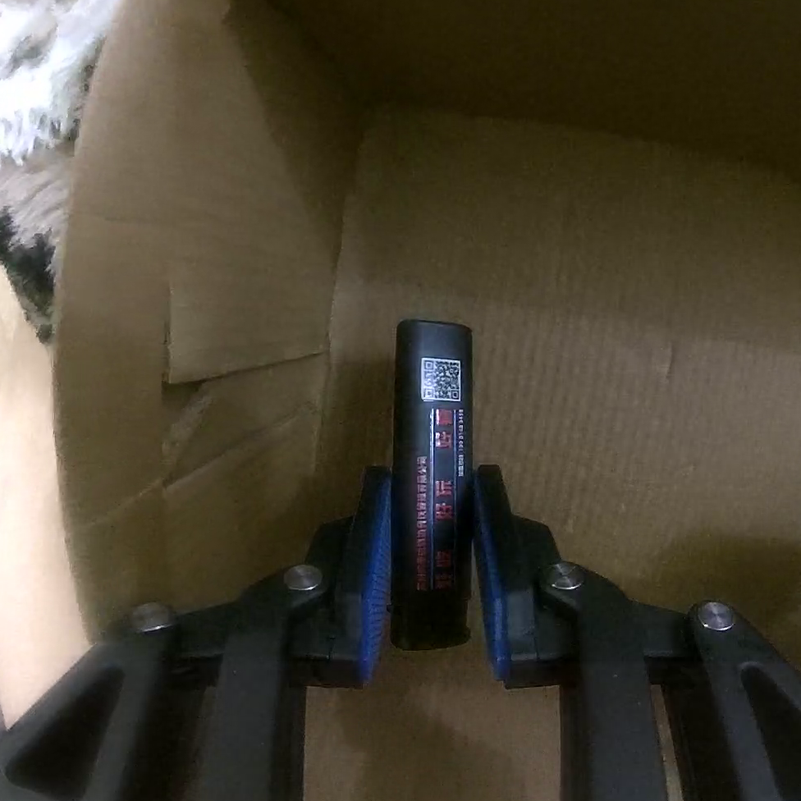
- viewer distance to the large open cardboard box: 4 inches.
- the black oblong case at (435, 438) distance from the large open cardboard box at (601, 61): 4 inches.
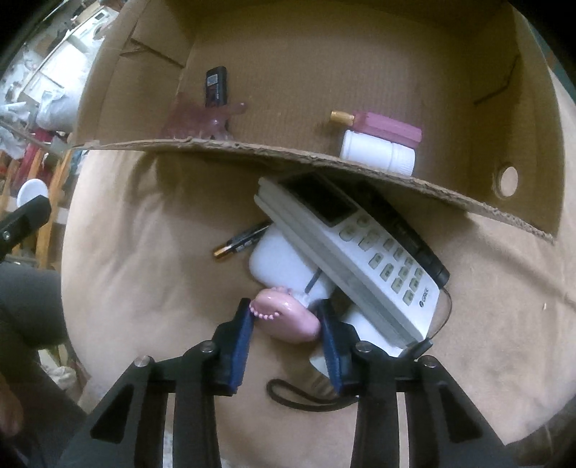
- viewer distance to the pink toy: 4 inches.
